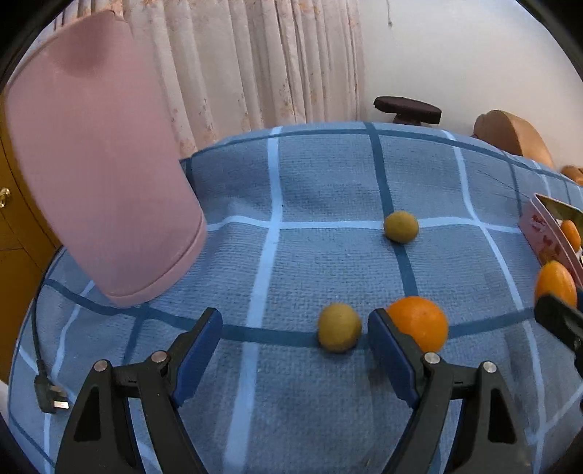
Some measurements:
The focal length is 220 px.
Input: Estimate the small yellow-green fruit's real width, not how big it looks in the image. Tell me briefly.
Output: The small yellow-green fruit has a width of 1.0in.
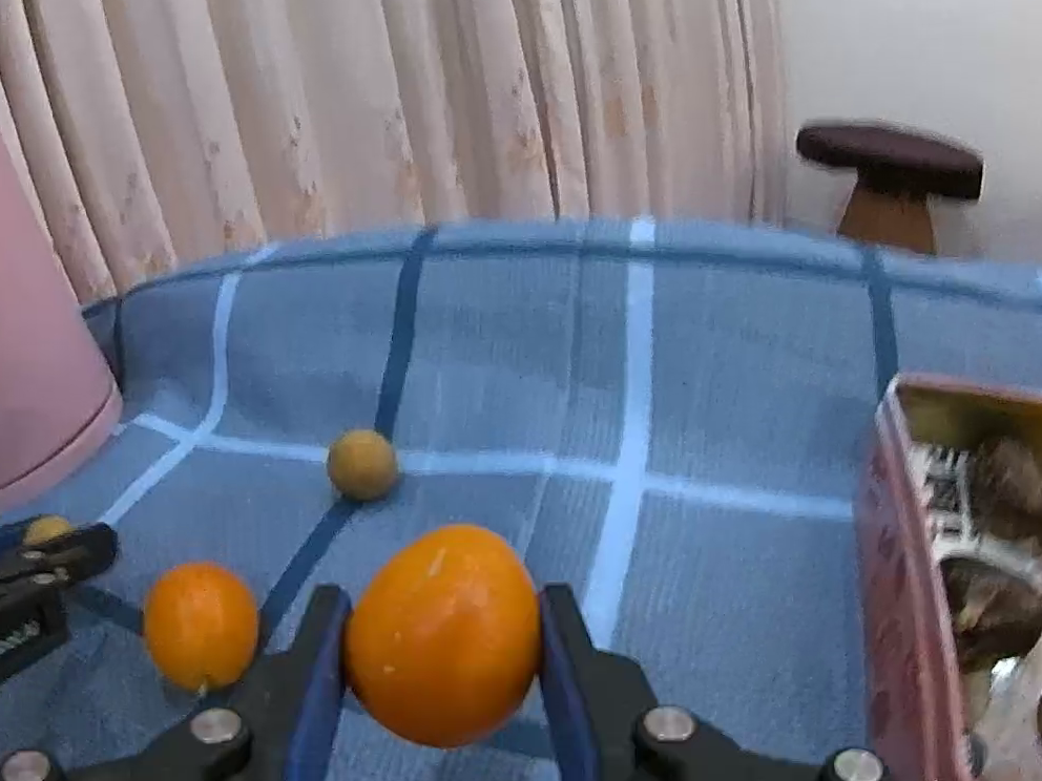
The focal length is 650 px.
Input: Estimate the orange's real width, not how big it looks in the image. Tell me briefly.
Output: The orange has a width of 1.5in.
